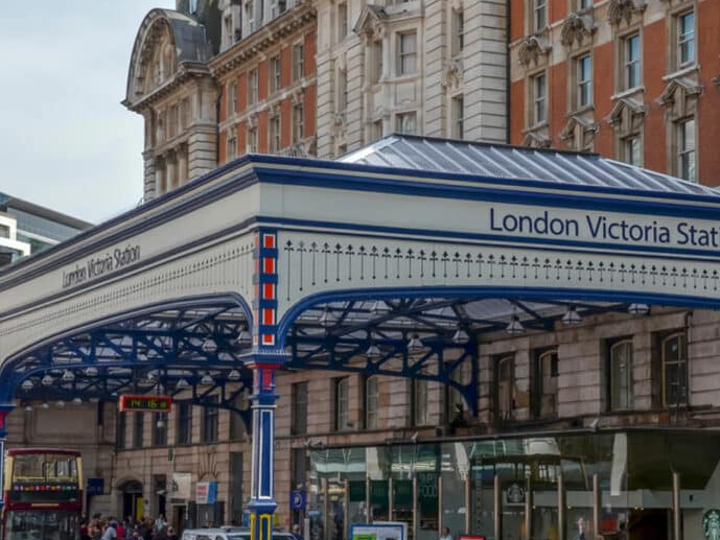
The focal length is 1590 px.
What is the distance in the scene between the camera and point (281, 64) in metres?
66.5

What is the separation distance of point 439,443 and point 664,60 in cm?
1176

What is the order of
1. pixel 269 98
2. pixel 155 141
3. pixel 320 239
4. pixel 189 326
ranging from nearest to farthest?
pixel 320 239 < pixel 189 326 < pixel 269 98 < pixel 155 141

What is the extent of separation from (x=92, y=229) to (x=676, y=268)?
532 inches

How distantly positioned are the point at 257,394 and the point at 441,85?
26150 millimetres

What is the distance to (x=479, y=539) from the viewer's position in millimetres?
37684

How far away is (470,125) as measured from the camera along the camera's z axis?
48985mm

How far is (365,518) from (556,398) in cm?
679

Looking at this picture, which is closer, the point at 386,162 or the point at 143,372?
the point at 386,162

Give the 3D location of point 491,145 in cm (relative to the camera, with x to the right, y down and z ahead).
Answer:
(299, -282, 3613)

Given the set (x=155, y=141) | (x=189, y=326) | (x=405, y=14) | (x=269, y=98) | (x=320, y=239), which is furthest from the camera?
(x=155, y=141)

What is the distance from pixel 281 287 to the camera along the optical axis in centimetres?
2821

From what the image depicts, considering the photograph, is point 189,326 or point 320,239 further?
point 189,326

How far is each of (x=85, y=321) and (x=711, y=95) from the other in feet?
53.4

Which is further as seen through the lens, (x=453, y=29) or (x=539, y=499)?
(x=453, y=29)

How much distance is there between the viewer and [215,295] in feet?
98.1

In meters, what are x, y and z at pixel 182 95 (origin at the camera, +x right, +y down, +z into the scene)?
(-8.36, -8.22, 75.47)

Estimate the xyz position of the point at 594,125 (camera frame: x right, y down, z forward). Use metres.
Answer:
(6.50, -4.01, 44.09)

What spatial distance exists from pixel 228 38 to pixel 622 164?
39735mm

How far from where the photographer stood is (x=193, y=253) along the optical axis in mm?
31135

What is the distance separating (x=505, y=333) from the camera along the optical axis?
4620 centimetres

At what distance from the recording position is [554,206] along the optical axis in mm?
30674

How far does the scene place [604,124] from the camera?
4377cm
